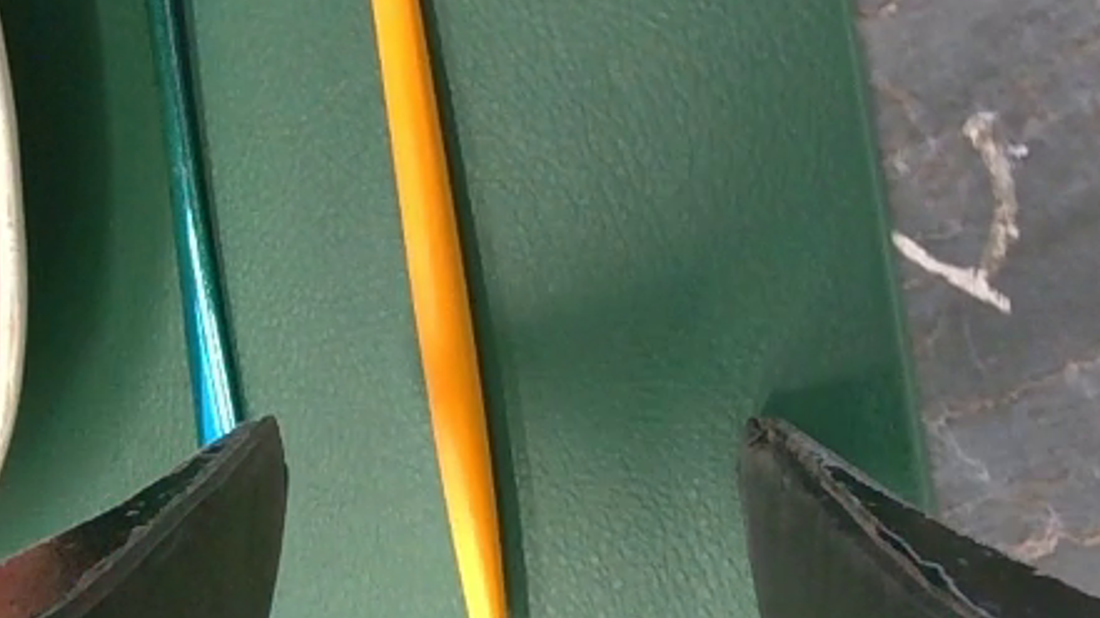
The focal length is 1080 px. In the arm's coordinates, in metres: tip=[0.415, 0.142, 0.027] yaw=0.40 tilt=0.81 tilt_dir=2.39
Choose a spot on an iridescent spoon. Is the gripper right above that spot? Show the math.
Iridescent spoon: at (215, 394)
Spot straight below the gripper: (559, 414)
Error right in the picture ≈ -0.063 m
Error up in the picture ≈ -0.003 m
Picture right, in the arm's axes = (cos(yaw), sin(yaw)) = (cos(0.40), sin(0.40)) = (0.921, 0.389)
Picture up, in the arm's axes = (-sin(yaw), cos(yaw)) = (-0.389, 0.921)
Move = error right * picture right + error up * picture up = -0.063 * (0.921, 0.389) + (-0.003) * (-0.389, 0.921) = (-0.057, -0.027) m
New position = tip + move = (0.415, 0.142) + (-0.057, -0.027) = (0.358, 0.115) m
Distance to move = sqrt((-0.057)^2 + (-0.027)^2) = 0.063 m
Lined up (within 0.02 m)? 0.063 >= 0.02, so no
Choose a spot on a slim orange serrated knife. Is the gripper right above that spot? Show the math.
Slim orange serrated knife: at (472, 537)
Spot straight below the gripper: (559, 414)
Error right in the picture ≈ -0.012 m
Error up in the picture ≈ -0.020 m
Picture right, in the arm's axes = (cos(yaw), sin(yaw)) = (cos(0.40), sin(0.40)) = (0.921, 0.389)
Picture up, in the arm's axes = (-sin(yaw), cos(yaw)) = (-0.389, 0.921)
Move = error right * picture right + error up * picture up = -0.012 * (0.921, 0.389) + (-0.020) * (-0.389, 0.921) = (-0.003, -0.023) m
New position = tip + move = (0.415, 0.142) + (-0.003, -0.023) = (0.412, 0.119) m
Distance to move = sqrt((-0.003)^2 + (-0.023)^2) = 0.023 m
Lined up (within 0.02 m)? 0.023 >= 0.02, so no
